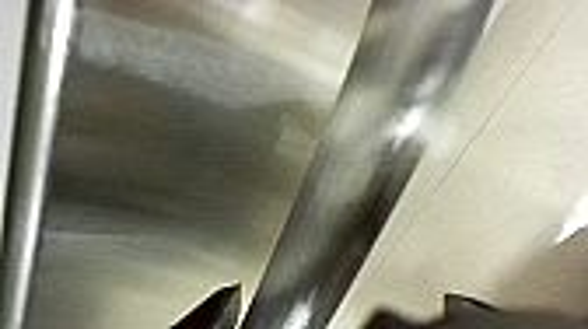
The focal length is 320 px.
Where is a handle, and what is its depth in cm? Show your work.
Position in the image: (369, 166)
Edge pixels: (320, 144), (404, 178)
Apparent size = sqrt((404 - 320)**2 + (178 - 144)**2) = 91 px
Actual size ~ 4.3 cm
Distance from the camera = focal length * actual size / apparent size = 320 * 4.3 / 91 = 15.1 cm
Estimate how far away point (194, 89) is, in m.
0.168
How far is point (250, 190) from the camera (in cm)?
23.2
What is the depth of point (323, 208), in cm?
15.1
